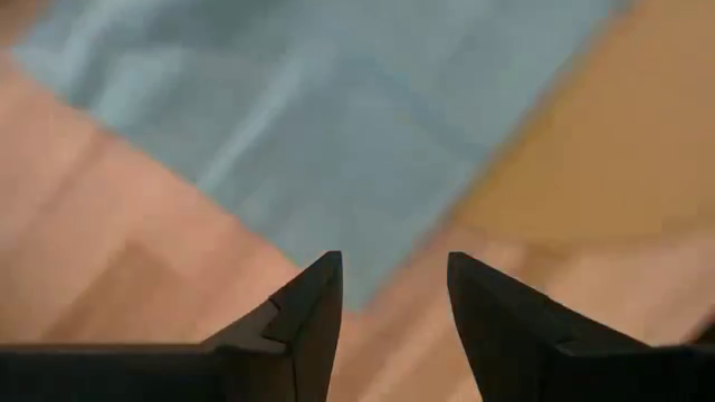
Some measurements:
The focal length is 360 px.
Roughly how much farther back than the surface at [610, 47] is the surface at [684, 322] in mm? 32 mm
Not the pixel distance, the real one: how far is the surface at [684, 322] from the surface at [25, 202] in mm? 409 mm
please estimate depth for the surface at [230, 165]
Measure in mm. 199 mm
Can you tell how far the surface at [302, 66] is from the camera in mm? 194 mm
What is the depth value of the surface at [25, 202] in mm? 198 mm
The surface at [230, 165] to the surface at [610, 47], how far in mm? 226 mm
